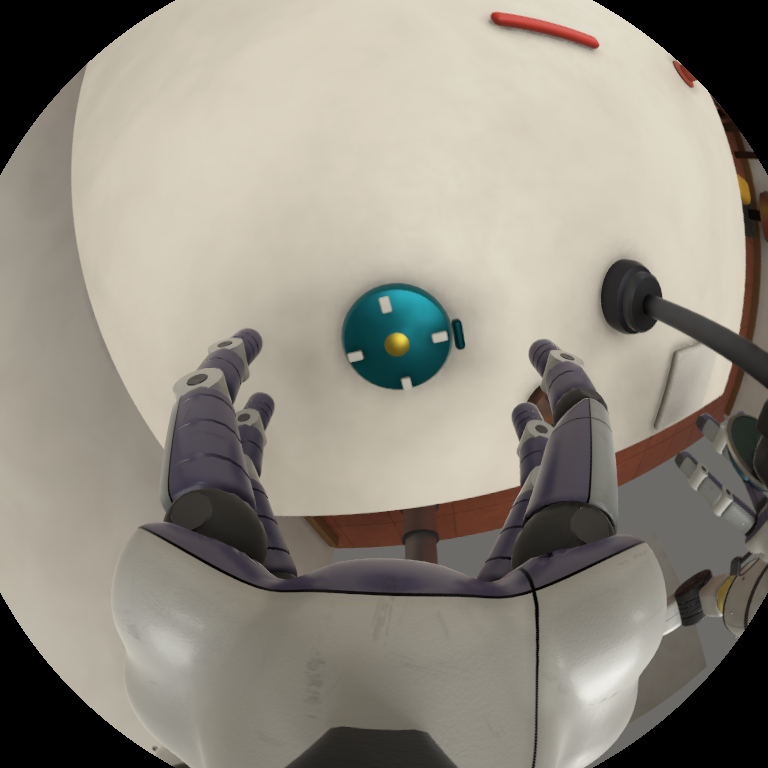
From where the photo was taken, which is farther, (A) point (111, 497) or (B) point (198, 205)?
(A) point (111, 497)

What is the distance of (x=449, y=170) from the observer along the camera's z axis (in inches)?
8.00

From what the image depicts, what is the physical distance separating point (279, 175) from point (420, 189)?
155 mm

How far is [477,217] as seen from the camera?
22.6 centimetres

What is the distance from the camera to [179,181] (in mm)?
197

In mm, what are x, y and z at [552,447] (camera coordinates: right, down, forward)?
(61, 23, 80)

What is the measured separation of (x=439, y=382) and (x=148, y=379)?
502mm

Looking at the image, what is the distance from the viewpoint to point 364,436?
0.369 metres

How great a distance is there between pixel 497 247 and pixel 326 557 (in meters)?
2.274

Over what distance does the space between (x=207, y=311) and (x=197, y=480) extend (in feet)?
1.058

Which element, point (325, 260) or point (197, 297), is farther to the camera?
point (197, 297)

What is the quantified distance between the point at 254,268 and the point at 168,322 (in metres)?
0.180

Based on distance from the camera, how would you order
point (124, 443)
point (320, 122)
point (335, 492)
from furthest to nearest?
point (124, 443) > point (335, 492) > point (320, 122)

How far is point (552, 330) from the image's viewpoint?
278 mm

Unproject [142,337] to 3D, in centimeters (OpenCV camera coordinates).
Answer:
(-40.8, -7.9, 30.8)

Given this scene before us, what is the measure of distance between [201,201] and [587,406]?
1.356 ft

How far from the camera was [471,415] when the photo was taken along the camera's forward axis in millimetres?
343

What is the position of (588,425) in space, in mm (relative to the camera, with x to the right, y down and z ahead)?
(76, 15, 76)

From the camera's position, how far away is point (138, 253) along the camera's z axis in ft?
0.788

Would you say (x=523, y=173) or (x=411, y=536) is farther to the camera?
(x=411, y=536)

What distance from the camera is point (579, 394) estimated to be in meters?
0.100

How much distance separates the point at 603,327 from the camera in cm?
26.7

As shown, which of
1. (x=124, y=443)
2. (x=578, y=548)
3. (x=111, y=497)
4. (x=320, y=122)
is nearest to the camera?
(x=578, y=548)
